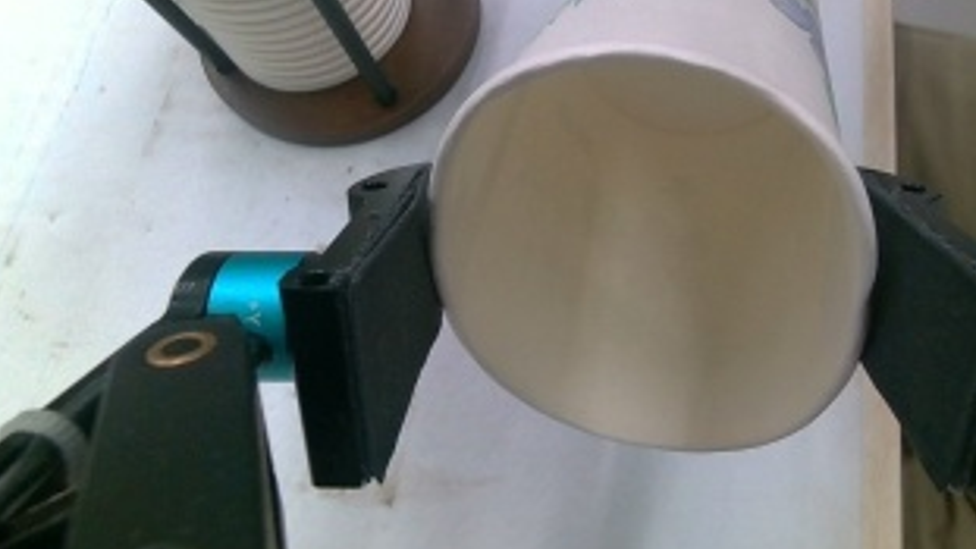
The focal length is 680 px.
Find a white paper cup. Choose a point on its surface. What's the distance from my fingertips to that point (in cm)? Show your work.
Where the fingertips would meet: pixel (632, 252), depth: about 11.4 cm
White paper cup: pixel (654, 230), depth: about 12.4 cm
Ahead = object depth - fingertip depth = 12.4 - 11.4 = 1.0 cm
Right of the fingertips: about 0.5 cm
Down from the fingertips: about -0.3 cm
Distance = sqrt(ahead^2 + right^2 + down^2) = sqrt(1.0^2 + 0.5^2 + (-0.3)^2) = 1.2 cm
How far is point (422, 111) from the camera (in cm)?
25.2
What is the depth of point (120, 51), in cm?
27.1
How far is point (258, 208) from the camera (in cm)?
24.4
